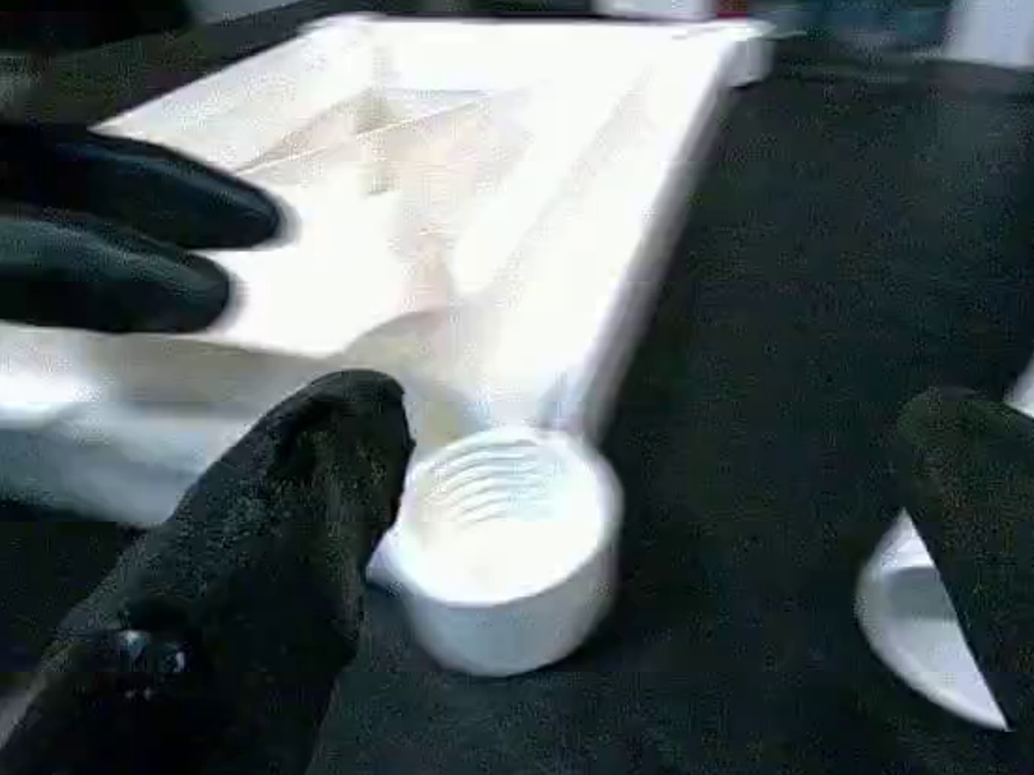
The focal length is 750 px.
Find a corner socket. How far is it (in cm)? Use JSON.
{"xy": [501, 537], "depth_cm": 21.9}
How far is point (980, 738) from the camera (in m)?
0.197
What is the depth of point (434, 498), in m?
0.225
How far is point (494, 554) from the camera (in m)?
0.215
